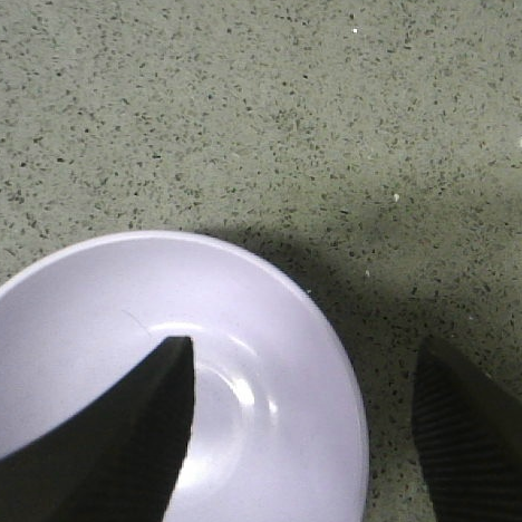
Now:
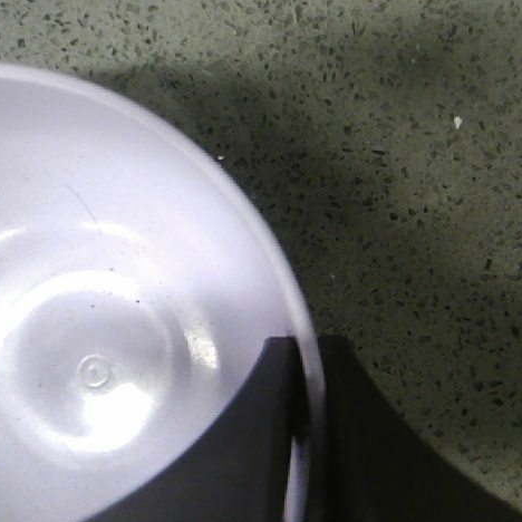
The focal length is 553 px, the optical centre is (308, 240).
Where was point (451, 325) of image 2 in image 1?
[387, 329]
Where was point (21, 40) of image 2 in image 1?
[118, 126]
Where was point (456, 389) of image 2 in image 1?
[389, 374]
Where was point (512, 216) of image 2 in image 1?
[430, 259]
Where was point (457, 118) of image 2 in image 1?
[396, 194]
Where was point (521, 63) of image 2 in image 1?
[438, 163]
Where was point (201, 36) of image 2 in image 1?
[233, 132]
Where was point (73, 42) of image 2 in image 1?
[151, 130]
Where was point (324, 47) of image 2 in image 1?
[311, 144]
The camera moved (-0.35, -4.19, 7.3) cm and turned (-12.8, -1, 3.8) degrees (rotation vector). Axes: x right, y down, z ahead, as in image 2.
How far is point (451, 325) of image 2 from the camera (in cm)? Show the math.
In image 1: (387, 329)
Lens distortion: small
Without the rotation = (387, 329) rotated by (12.8, 1, -3.8) degrees = (398, 199)
Disparity in y = 199 − 325 = -126 px
Pixels from centre = 199 − 240 = -41 px
Depth = (focal length × move down − pixels from centre × move ahead) / disparity = (553 × (-4.19) − (-41) × 7.3) / (-126) = (-2317.07 − (-299.3)) / (-126) = -2017.77 / (-126) = 16.0 cm
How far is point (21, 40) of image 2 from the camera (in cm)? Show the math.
In image 1: (118, 126)
Lens distortion: small
Without the rotation = (118, 126) rotated by (12.8, 1, -3.8) degrees = (104, 4)
Disparity in x = 104 − 21 = 83 px
Pixels from centre = 104 − 308 = -204 px
Depth = (focal length × move right − pixels from centre × move ahead) / disparity = (553 × (-0.35) − (-204) × 7.3) / 83 = (-193.55 − (-1489.2)) / 83 = 1295.65 / 83 = 15.6 cm
